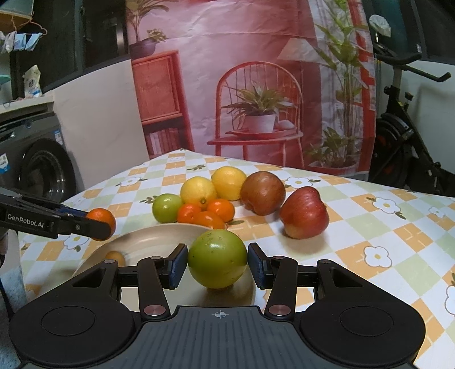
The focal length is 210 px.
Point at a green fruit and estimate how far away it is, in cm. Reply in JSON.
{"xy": [217, 255], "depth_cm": 13.0}
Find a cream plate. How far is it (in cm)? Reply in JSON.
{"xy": [158, 240], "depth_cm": 26.2}
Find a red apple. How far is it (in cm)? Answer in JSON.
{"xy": [304, 214], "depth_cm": 22.3}
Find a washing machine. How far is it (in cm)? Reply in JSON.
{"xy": [48, 172], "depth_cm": 100.1}
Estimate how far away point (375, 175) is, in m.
1.067
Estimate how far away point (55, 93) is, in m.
0.948
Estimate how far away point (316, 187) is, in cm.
37.3
